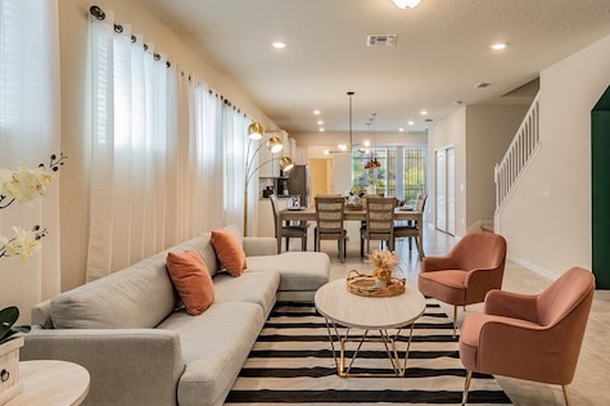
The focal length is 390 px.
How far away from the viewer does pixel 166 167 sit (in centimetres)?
355

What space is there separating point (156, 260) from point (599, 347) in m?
3.44

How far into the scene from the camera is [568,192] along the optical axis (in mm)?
4381

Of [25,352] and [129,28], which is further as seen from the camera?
[129,28]

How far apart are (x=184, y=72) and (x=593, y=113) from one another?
172 inches

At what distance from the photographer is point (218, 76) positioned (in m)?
5.27

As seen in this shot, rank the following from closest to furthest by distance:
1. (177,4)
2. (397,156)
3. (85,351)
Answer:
1. (85,351)
2. (177,4)
3. (397,156)

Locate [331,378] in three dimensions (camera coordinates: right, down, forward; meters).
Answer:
(0.19, 1.14, 2.58)

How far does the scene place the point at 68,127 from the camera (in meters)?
2.45

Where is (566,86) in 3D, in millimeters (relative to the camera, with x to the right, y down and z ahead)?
(3209, -1422, 4350)

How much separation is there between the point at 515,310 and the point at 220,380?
185 cm

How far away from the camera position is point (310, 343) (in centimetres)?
313

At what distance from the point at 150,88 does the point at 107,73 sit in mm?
598

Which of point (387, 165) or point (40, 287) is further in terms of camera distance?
point (387, 165)

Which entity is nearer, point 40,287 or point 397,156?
point 40,287

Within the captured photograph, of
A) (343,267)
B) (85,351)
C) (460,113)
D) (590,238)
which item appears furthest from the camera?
(460,113)

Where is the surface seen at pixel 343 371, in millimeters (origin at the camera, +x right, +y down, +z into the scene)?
(268, 1119, 2621)

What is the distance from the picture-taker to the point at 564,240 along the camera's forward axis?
4.49m

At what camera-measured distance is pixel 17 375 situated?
1432 millimetres

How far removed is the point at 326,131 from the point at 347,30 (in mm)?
7881

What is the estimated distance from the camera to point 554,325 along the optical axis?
1920mm

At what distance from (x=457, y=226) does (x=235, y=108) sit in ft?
17.7

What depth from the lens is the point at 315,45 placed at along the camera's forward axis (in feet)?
13.5
